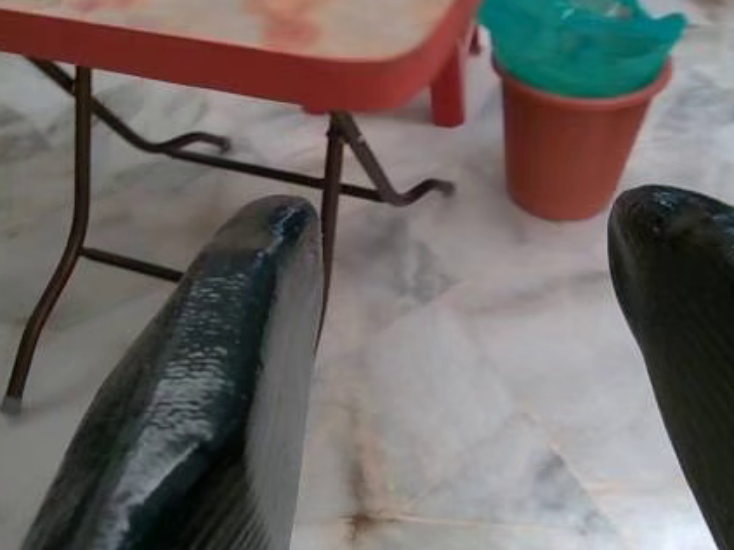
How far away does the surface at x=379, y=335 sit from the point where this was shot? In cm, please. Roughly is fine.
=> ~104 cm
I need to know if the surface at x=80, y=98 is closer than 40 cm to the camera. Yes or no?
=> No
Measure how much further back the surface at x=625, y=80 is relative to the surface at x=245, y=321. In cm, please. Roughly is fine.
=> ~86 cm
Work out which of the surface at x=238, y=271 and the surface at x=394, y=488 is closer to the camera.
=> The surface at x=238, y=271
